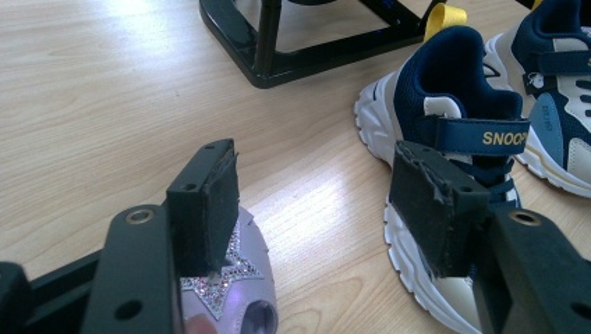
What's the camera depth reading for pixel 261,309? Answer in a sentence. The photo places pixel 261,309 at a depth of 5.7 in.
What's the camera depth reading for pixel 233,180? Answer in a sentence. The photo places pixel 233,180 at a depth of 4.0 in.
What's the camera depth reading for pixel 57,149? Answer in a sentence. The photo places pixel 57,149 at a depth of 8.5 in.
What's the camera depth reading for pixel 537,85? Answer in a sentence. The photo places pixel 537,85 at a depth of 11.4 in.
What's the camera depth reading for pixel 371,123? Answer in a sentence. The photo places pixel 371,123 at a depth of 10.4 in.
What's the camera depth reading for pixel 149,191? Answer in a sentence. The photo places pixel 149,191 at a depth of 8.3 in.
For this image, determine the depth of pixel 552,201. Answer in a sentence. The distance from the camera to pixel 552,201 is 11.1 in.
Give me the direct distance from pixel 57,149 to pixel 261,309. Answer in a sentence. Measured point to point, pixel 57,149 and pixel 261,309 are 7.4 in apart.
